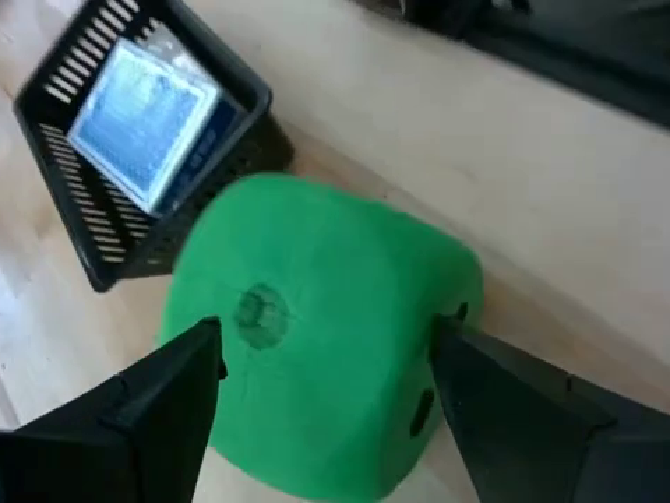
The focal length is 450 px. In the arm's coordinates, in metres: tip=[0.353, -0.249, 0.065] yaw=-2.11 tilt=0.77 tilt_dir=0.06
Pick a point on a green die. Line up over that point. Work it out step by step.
Green die: pixel (325, 274)
Spot straight below the gripper: (329, 334)
Gap right in the image ≈ 0.000 m
Gap up in the image ≈ 0.015 m
Image right, in the arm's axes = (cos(yaw), sin(yaw)) = (cos(-2.11), sin(-2.11)) = (-0.513, -0.858)
Image up, in the arm's axes = (-sin(yaw), cos(yaw)) = (0.858, -0.513)
Move = gap right × image right + gap up × image up = 0.000 × (-0.513, -0.858) + 0.015 × (0.858, -0.513) = (0.013, -0.008) m
Goal = tip + move = (0.353, -0.249) + (0.013, -0.008) = (0.366, -0.257) m
Distance to move = √(0.013² + (-0.008)²) = 0.015 m
Lined up before moving (within 0.02 m)? 0.015 < 0.02, so yes
